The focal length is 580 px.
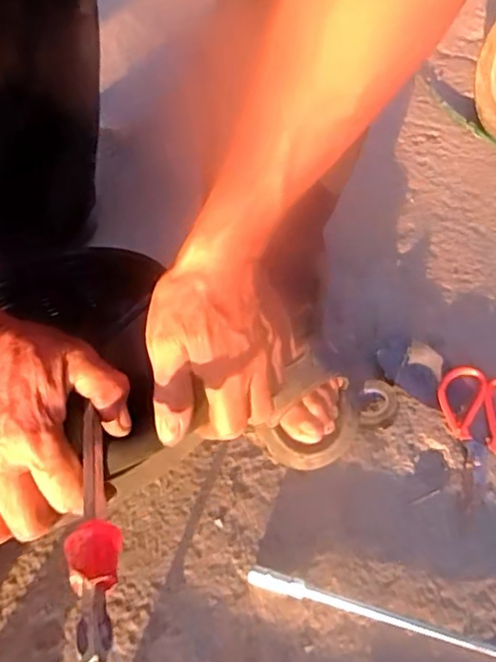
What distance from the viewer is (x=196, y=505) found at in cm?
60.4

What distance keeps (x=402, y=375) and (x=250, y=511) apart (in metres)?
0.247

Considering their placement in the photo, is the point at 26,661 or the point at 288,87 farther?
the point at 26,661

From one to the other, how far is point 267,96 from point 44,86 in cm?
39.6

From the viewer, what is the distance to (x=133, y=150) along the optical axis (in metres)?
1.070

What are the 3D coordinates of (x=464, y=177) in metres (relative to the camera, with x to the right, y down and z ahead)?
(0.396, -0.281, 1.018)

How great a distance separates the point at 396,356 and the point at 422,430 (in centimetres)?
9.5

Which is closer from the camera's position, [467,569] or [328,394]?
[467,569]

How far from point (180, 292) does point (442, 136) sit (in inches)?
36.66

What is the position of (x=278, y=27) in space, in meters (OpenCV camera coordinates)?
(0.017, -0.175, 0.311)

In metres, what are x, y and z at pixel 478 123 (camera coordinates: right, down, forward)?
(0.472, -0.424, 1.119)

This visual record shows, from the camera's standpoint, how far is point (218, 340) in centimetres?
37.9

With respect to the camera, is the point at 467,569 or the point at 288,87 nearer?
the point at 288,87

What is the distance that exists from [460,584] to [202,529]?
24.4 cm

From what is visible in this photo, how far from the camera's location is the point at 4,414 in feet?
1.158

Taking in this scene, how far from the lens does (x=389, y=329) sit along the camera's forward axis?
760 mm

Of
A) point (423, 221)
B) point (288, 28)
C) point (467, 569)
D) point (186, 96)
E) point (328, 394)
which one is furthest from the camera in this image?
point (186, 96)

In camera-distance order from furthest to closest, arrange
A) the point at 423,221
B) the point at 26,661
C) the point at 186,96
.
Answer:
the point at 186,96, the point at 423,221, the point at 26,661

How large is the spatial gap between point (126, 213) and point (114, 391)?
739mm

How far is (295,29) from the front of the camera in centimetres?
30.7

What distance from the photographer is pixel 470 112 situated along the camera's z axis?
1.202 meters

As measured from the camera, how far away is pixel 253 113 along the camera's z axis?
33.8 cm

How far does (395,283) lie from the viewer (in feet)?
2.795
